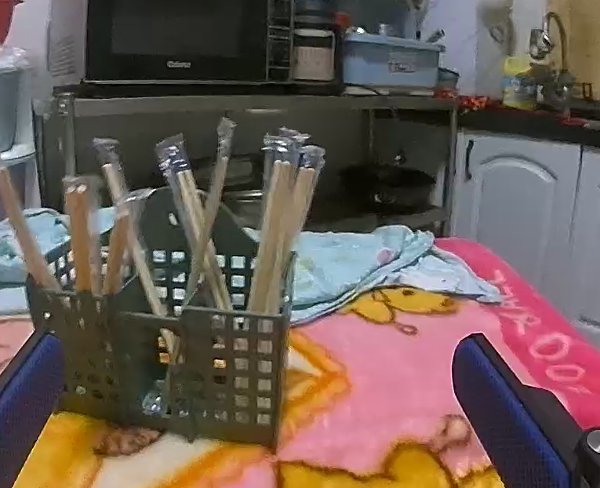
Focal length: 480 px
(1) Let me check the distance from the crumpled blue cloth at (358, 260) to the spot at pixel (79, 213).
a) 407mm b) 763mm
Solution: a)
(2) The spot at pixel (186, 190) vs the crumpled blue cloth at (358, 260): is the first one farther from the camera?
a) Yes b) No
Solution: b)
(3) Quick one: the spot at pixel (145, 384) or the spot at pixel (354, 222), which is farther out from the camera?
a) the spot at pixel (145, 384) b) the spot at pixel (354, 222)
Solution: b)
